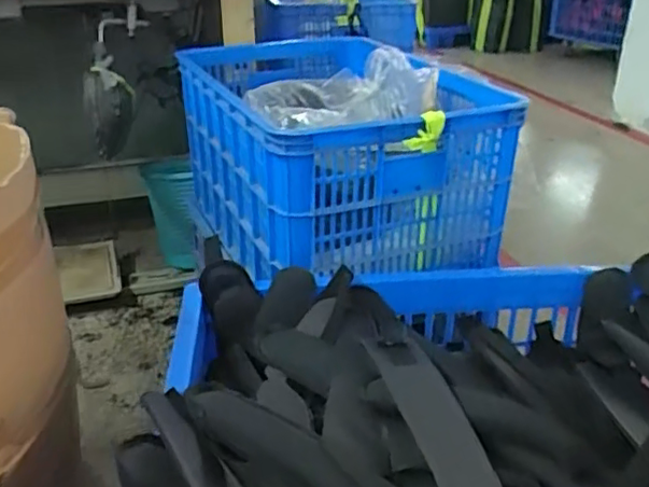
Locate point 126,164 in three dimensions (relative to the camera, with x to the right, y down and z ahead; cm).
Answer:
(-51.6, -20.6, 170.5)

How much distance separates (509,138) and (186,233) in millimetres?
778

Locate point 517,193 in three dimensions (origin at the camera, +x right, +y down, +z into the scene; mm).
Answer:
(499, -130, 1693)

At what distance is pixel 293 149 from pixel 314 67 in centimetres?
65.4

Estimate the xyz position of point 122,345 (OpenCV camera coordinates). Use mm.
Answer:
(-440, 221, 1425)

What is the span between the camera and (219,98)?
3.502 feet

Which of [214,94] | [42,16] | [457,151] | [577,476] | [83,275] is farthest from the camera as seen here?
[83,275]

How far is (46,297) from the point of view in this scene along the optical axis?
2.291ft

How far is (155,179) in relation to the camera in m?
1.56

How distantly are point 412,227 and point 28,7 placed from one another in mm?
874

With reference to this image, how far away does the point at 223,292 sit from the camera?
2.694 ft

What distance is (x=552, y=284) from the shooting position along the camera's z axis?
887mm

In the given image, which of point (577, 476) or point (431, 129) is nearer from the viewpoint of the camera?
point (577, 476)

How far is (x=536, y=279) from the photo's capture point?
0.89 m

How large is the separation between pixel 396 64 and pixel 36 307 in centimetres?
74.7

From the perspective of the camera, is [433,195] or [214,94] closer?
[433,195]

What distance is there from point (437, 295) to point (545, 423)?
0.764 feet

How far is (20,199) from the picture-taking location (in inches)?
25.31

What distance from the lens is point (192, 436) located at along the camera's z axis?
60.6cm

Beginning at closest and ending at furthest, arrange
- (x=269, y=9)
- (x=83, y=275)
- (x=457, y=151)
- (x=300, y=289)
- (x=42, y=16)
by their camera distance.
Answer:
(x=300, y=289) → (x=457, y=151) → (x=42, y=16) → (x=83, y=275) → (x=269, y=9)

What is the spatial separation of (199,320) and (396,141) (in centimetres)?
34.8

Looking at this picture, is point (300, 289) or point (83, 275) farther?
point (83, 275)

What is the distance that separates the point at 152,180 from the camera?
1.56 meters
